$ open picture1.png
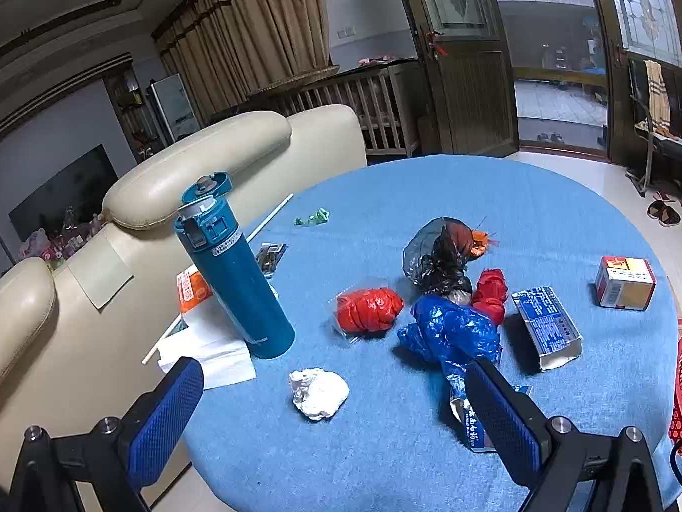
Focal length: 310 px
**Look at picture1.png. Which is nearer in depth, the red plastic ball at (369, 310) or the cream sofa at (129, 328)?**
The red plastic ball.

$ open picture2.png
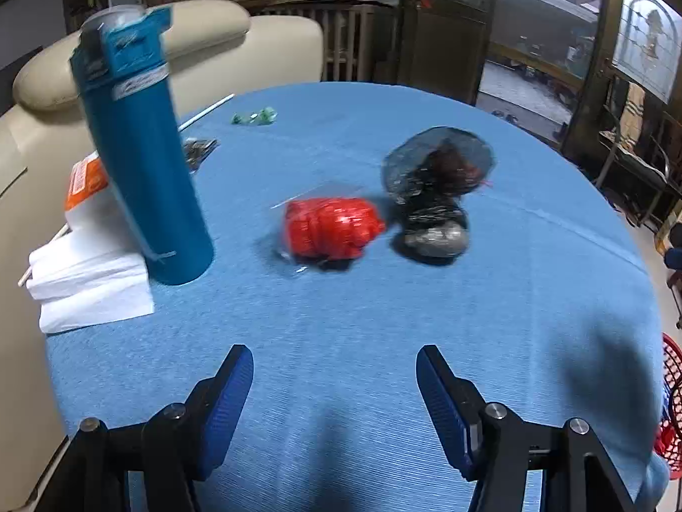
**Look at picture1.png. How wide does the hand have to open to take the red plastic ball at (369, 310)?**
Around 5.4 cm.

